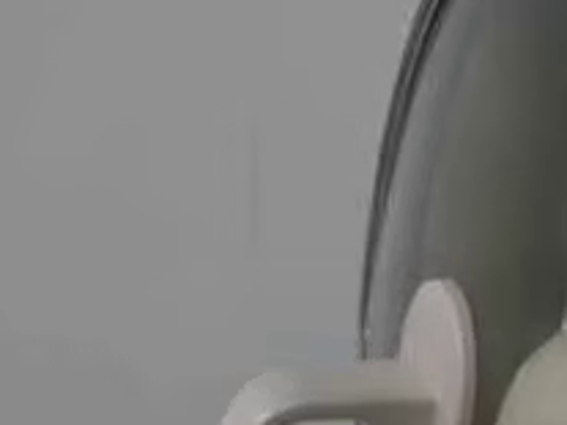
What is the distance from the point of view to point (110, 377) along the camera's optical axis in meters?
0.49

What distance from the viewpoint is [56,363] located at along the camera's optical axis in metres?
0.48

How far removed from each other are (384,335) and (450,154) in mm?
67

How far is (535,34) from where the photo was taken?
10.17 inches

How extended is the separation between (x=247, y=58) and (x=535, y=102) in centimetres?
23.1

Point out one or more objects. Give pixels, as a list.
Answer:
- glass lid (508, 105)

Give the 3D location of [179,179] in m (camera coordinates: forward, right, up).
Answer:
(0.484, -0.057, 0.017)

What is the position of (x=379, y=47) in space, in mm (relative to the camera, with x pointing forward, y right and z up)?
(483, 47, 83)

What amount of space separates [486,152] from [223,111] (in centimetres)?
22.4

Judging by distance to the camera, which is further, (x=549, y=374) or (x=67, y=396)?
(x=67, y=396)

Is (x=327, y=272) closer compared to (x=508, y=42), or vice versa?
(x=508, y=42)

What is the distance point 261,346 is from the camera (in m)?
0.50

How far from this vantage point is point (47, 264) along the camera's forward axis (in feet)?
1.57

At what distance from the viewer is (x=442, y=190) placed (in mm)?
285

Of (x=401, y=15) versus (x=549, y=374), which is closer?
(x=549, y=374)

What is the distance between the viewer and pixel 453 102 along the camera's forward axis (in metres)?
0.27

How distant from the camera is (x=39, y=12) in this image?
461 millimetres
